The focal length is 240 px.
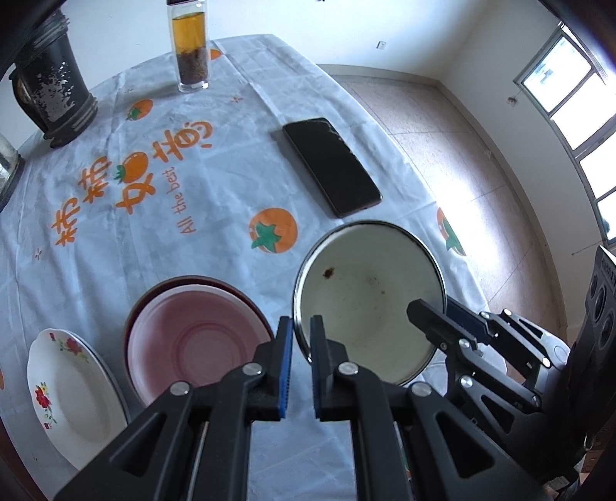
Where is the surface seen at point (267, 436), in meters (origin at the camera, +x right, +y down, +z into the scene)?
(-0.040, 0.187, 0.180)

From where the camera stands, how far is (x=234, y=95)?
32.1 cm

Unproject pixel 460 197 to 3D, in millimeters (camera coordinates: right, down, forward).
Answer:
(1208, -434, 1559)

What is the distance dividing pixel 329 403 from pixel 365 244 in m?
0.115

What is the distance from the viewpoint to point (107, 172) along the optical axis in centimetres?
23.2

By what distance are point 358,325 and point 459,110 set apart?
3400mm

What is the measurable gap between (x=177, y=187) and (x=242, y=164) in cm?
8.5

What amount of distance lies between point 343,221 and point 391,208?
75mm

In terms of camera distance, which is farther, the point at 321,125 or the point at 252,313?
the point at 321,125

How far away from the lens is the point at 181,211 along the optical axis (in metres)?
0.239

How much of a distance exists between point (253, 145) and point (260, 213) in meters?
0.105

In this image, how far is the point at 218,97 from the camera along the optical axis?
31.4 cm

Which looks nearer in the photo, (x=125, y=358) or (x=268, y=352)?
(x=268, y=352)

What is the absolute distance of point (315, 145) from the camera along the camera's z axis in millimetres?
299

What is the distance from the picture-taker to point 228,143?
0.927 feet

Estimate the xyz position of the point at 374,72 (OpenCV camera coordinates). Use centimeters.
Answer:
(70.5, -187.7, 187.9)

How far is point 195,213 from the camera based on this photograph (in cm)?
24.2

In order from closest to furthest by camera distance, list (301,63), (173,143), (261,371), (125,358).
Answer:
1. (261,371)
2. (125,358)
3. (173,143)
4. (301,63)

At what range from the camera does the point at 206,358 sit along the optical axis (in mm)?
184

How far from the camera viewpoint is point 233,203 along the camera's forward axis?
25.5 centimetres

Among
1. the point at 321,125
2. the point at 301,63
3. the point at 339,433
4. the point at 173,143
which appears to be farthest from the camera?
the point at 301,63

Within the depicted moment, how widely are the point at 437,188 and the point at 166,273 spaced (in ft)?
5.842
